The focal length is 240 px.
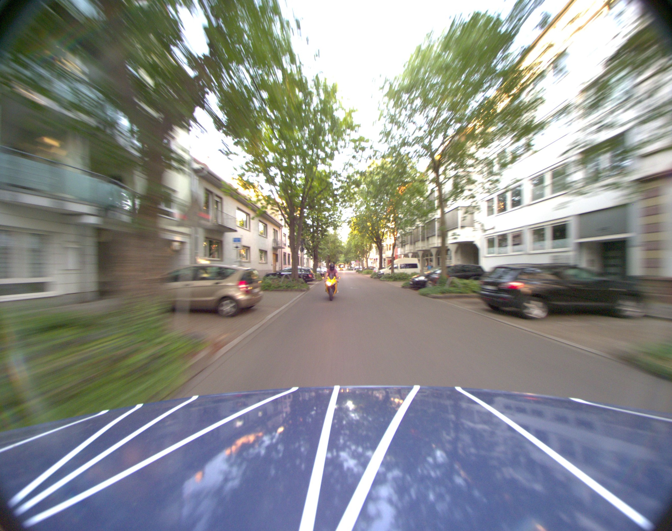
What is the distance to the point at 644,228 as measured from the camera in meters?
8.51

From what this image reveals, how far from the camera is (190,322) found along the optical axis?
6971 millimetres

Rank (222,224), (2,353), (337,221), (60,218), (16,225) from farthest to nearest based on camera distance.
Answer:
(337,221), (222,224), (60,218), (16,225), (2,353)

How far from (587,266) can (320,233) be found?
65.0 ft

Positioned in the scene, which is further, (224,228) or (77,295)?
(224,228)

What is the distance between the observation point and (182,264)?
4458 mm

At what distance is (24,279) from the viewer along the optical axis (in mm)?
6775

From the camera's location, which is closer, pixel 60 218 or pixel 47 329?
pixel 47 329

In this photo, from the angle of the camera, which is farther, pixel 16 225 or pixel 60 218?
pixel 60 218

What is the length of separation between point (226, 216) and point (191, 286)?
12.9 m

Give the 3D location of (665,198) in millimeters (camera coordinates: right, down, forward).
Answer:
(11109, -2337, 7994)

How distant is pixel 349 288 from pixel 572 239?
12187 mm

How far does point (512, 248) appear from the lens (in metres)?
15.4

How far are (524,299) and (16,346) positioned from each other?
10045 mm

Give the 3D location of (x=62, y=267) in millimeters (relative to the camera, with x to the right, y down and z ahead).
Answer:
(-8708, -10, 7471)

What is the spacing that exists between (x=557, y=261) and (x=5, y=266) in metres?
21.0

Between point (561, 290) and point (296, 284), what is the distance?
1222cm

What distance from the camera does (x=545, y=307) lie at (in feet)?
22.2

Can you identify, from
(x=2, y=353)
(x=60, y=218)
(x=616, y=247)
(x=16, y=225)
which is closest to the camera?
(x=2, y=353)

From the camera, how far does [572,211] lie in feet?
36.9

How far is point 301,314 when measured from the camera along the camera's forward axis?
8.31 metres

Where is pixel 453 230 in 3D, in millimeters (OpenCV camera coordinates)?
(10188, -3348, 20793)

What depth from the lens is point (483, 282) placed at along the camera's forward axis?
7.70m
